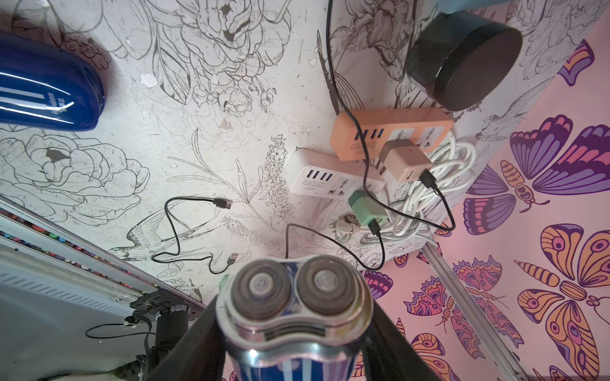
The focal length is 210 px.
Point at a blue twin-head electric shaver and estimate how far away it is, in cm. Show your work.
Position in the image: (295, 307)
Edges: (216, 318), (371, 318)
Span in the image = 371 − 216 = 155 px
Actual span ≈ 4.9 cm
Depth = focal length × actual span / span in the image = 210 × 4.9 / 155 = 6.6 cm
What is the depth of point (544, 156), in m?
0.394
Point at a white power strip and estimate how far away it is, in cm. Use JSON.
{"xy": [318, 176], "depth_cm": 27.7}
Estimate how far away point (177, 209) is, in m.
0.290
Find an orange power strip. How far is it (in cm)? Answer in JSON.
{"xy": [424, 126], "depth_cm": 26.8}
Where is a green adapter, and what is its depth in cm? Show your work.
Position in the image: (367, 210)
Edges: (358, 220), (374, 201)
Span in the image = √((374 − 358)² + (220 − 201)²) = 25 px
Actual span ≈ 3.6 cm
Depth = focal length × actual span / span in the image = 210 × 3.6 / 25 = 30.2 cm
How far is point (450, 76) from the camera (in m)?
0.190
